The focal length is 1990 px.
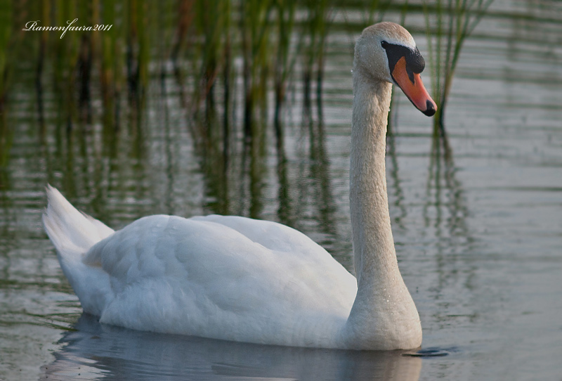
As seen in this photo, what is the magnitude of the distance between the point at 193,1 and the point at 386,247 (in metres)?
23.3

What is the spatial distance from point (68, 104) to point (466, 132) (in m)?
6.32

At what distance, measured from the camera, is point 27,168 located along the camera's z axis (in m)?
22.4

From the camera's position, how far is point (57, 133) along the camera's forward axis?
85.6 ft

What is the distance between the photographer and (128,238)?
571 inches

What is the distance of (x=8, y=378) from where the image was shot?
39.6 ft

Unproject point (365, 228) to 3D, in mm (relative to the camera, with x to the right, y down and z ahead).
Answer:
(541, 240, 12711)

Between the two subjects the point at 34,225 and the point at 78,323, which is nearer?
the point at 78,323

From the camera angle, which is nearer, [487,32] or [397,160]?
[397,160]

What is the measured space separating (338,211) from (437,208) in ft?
3.44

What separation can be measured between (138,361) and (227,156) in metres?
11.5

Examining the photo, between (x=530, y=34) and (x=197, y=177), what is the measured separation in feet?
60.5

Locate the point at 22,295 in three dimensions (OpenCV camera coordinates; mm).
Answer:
(-1965, 799, 15141)

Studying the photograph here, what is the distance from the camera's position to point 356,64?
12367mm

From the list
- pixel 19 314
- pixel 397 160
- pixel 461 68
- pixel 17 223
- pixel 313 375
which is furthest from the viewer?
pixel 461 68

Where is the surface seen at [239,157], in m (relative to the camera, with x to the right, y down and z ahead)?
(-0.50, -0.40, 24.00)

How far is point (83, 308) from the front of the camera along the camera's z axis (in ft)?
49.3

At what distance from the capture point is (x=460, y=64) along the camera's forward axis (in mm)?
35281

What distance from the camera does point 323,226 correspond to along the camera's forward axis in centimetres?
1833

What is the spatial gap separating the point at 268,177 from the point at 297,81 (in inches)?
433

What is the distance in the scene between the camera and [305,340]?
1266 centimetres

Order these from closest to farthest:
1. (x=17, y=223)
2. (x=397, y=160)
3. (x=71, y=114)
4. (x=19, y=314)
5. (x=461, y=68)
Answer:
(x=19, y=314)
(x=17, y=223)
(x=397, y=160)
(x=71, y=114)
(x=461, y=68)

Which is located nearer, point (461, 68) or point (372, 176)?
point (372, 176)
